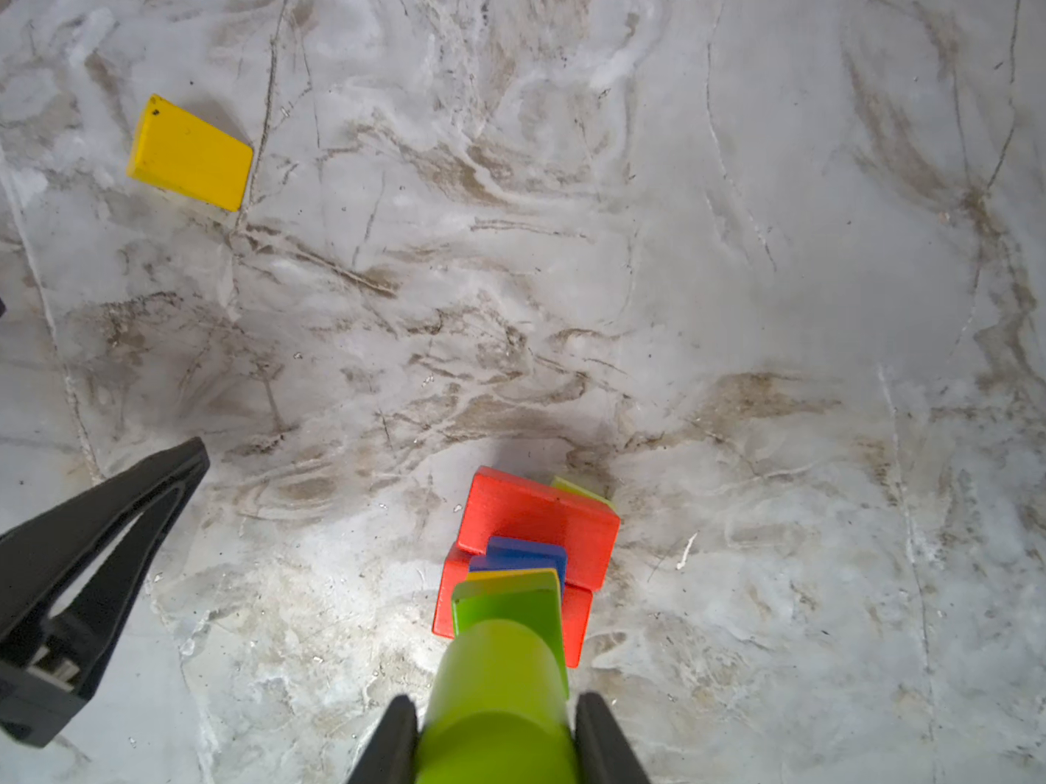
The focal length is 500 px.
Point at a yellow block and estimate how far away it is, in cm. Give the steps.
Position in the image: (185, 157)
Endpoints: (180, 193), (204, 121)
Span in pixels = sqrt((204 - 180)^2 + (193 - 121)^2) = 76 px
Real span ≈ 3.2 cm
Distance from the camera = focal length * real span / span in pixels = 500 * 3.2 / 76 = 21.1 cm
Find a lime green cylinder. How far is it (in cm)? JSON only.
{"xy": [495, 759], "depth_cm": 8.4}
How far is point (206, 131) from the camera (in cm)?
22.3
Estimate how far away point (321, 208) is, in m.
0.237
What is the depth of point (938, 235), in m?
0.225
